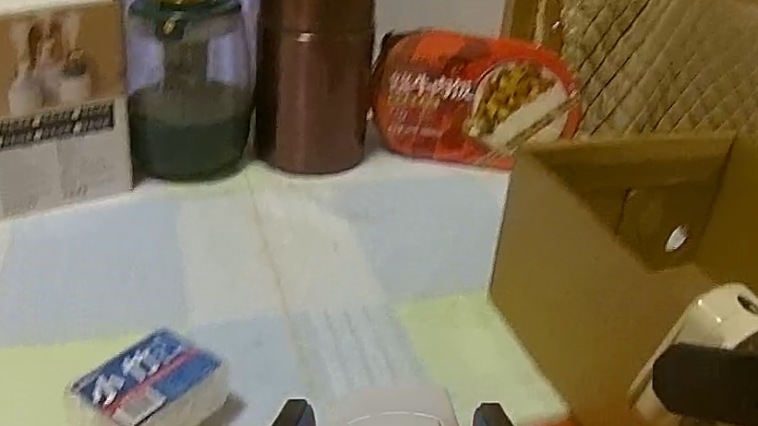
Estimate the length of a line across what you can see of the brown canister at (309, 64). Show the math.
True size ≈ 10.3 cm
Edge pixels: (259, 62), (371, 67)
Apparent size = √((371 − 259)² + (67 − 62)²) = 112 px
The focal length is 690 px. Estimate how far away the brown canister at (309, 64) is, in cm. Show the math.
Depth = focal length × true size ÷ apparent size = 690 × 10.3 ÷ 112 = 63.5 cm
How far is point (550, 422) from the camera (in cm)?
41.5
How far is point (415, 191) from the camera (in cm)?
63.8
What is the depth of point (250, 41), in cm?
60.0
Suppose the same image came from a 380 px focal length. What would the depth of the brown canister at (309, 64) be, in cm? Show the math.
Depth = focal length × true size ÷ apparent size = 380 × 10.3 ÷ 112 = 34.9 cm
